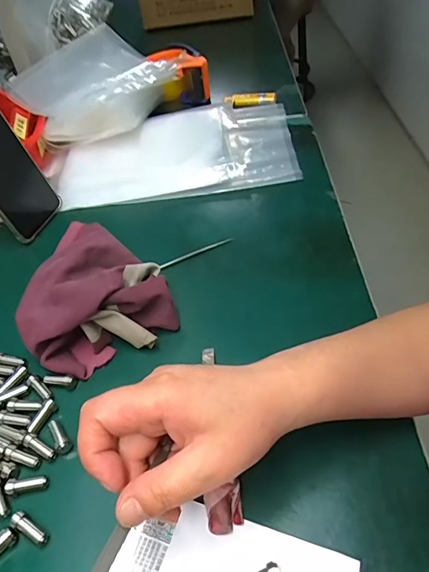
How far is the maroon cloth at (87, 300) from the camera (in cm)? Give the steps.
Edge pixels: (59, 241), (179, 329)
Real size ≈ 14.2 cm
Apparent size = √((179 − 59)² + (329 − 241)²) = 149 px
Focal length ≈ 430 px
Depth = focal length × real size / apparent size = 430 × 14.2 / 149 = 41.0 cm
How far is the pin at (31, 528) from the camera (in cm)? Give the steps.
Edge pixels: (12, 515), (47, 541)
Real size ≈ 2.9 cm
Apparent size = √((47 − 12)² + (541 − 515)²) = 44 px
Depth = focal length × real size / apparent size = 430 × 2.9 / 44 = 28.3 cm
